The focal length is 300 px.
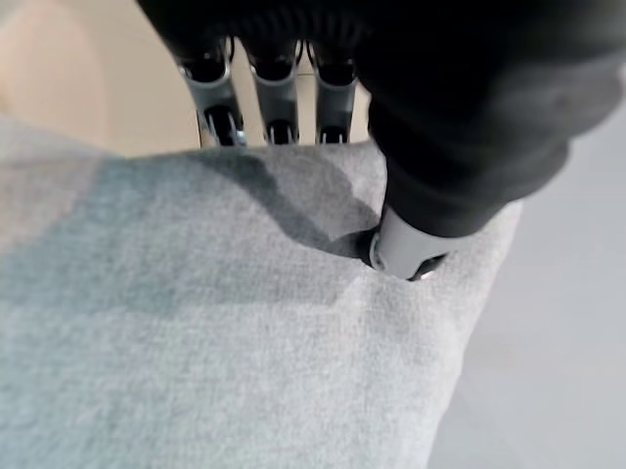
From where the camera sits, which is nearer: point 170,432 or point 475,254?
point 170,432

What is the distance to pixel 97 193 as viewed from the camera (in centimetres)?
10.8

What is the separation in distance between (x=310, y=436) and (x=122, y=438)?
60mm

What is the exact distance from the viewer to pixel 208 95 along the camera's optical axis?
11.8 cm

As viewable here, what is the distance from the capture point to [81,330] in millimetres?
97

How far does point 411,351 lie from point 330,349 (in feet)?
0.116

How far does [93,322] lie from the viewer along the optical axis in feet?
0.324

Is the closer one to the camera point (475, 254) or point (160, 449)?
point (160, 449)

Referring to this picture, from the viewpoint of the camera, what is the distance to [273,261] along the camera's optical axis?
118 mm

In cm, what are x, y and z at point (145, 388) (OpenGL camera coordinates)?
(-5.6, -4.3, -9.8)

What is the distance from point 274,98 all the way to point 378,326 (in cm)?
10.8

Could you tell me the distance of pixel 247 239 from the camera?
0.117 m

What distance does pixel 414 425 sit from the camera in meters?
0.125

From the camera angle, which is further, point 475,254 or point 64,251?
point 475,254

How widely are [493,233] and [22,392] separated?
7.22 inches

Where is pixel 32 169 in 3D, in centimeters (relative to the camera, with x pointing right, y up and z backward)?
(-9.6, 2.8, -10.2)

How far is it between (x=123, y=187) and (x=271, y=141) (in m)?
0.073

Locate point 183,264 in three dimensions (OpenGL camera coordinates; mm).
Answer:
(-49, -4, -110)

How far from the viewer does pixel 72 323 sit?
97 millimetres

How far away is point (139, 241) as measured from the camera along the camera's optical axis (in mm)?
108

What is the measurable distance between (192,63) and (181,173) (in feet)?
0.125
